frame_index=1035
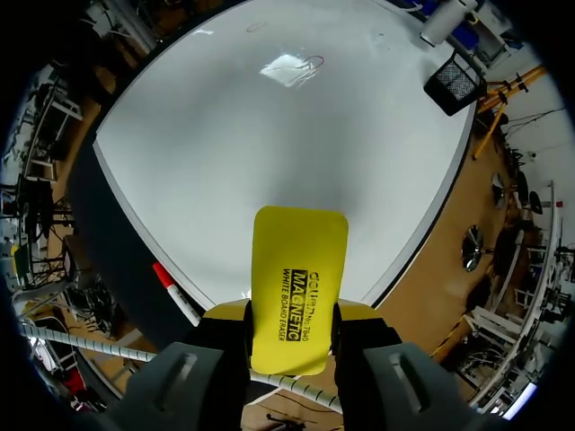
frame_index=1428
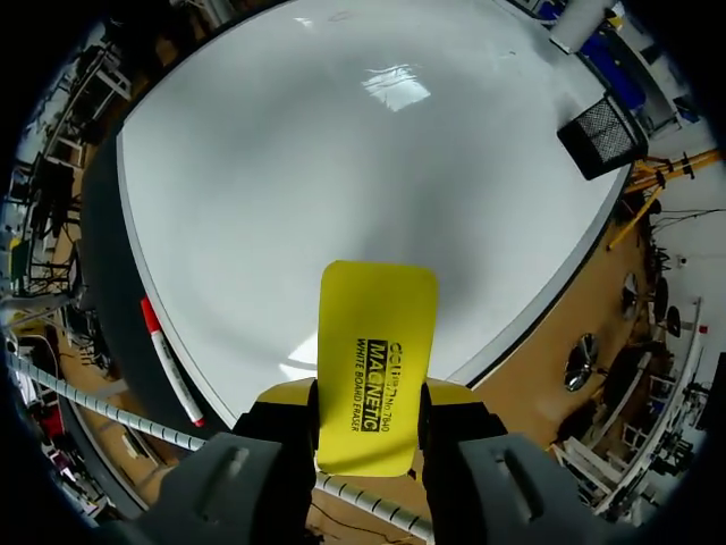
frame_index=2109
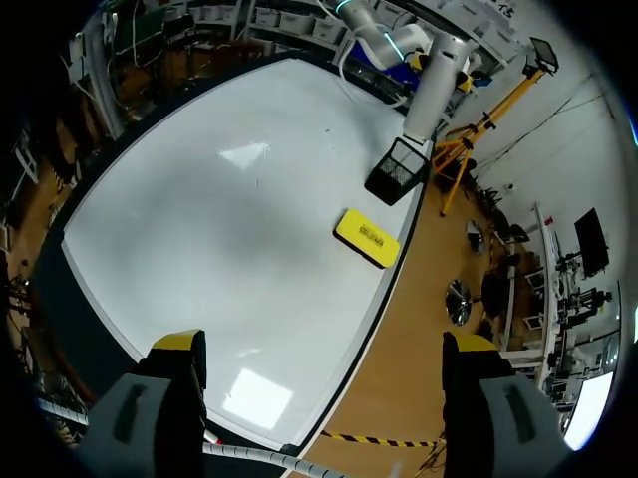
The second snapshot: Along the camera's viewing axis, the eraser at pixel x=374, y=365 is 94 millimeters out.
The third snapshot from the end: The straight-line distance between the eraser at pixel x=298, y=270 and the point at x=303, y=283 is 7 millimeters.
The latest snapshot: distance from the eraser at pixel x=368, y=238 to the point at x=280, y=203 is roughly 150 millimeters
